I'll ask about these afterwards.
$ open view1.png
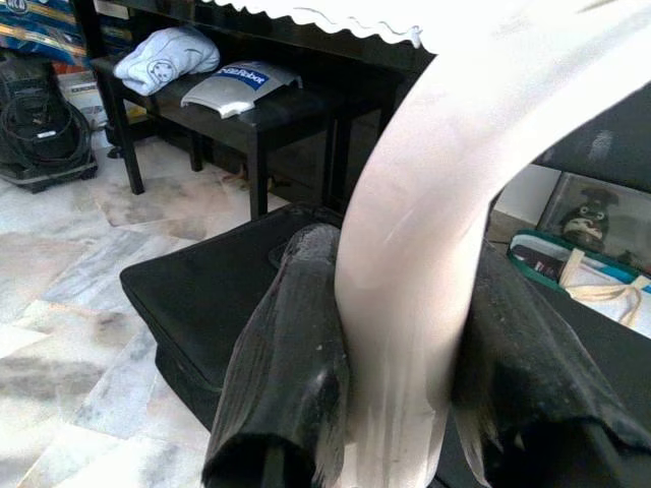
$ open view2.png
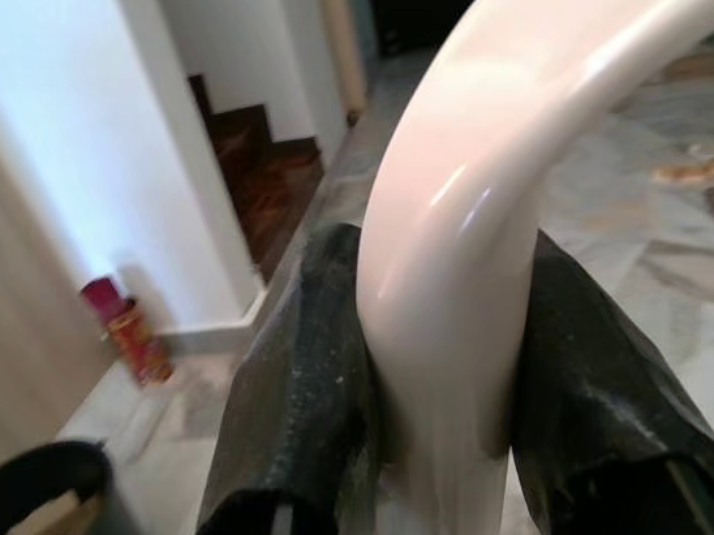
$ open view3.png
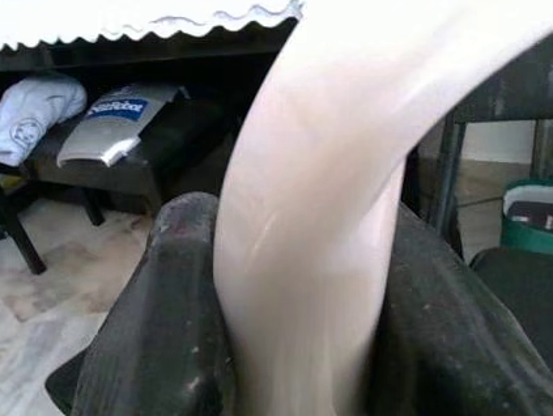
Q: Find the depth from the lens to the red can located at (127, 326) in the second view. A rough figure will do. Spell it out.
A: one hundred twenty-four centimetres
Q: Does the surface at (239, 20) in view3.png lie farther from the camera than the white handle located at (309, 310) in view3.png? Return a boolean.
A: true
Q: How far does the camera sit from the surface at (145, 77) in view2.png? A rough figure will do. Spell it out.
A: one hundred two centimetres
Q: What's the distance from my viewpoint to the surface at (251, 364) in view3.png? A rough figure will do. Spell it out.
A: seven centimetres
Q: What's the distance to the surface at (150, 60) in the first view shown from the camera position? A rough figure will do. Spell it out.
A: ninety-six centimetres
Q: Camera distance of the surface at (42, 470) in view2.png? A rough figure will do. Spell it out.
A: ninety centimetres
